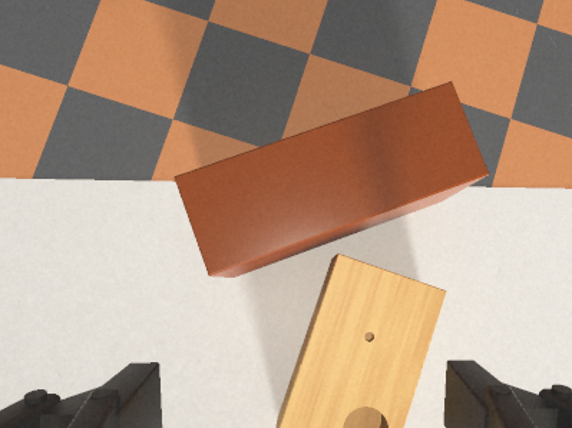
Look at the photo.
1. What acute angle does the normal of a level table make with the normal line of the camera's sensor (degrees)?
9
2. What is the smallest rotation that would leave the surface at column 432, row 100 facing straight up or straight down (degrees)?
0
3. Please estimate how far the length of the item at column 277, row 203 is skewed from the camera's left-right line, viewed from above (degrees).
20
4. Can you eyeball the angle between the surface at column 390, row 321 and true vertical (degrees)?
90
